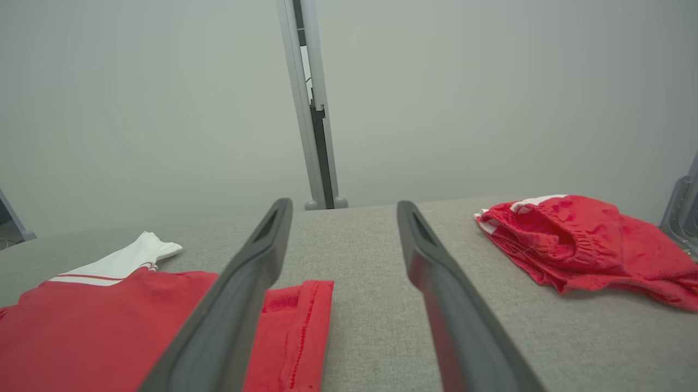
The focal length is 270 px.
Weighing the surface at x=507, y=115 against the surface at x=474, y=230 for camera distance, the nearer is the surface at x=474, y=230.
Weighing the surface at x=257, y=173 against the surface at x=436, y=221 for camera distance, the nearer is the surface at x=436, y=221.
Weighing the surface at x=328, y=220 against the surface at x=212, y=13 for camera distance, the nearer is the surface at x=328, y=220.
